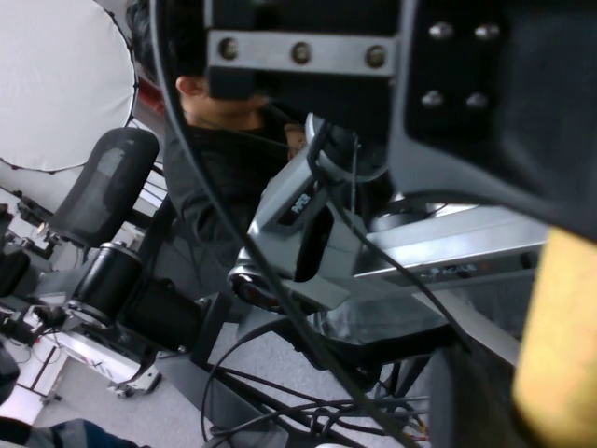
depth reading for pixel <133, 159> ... 1.31 m
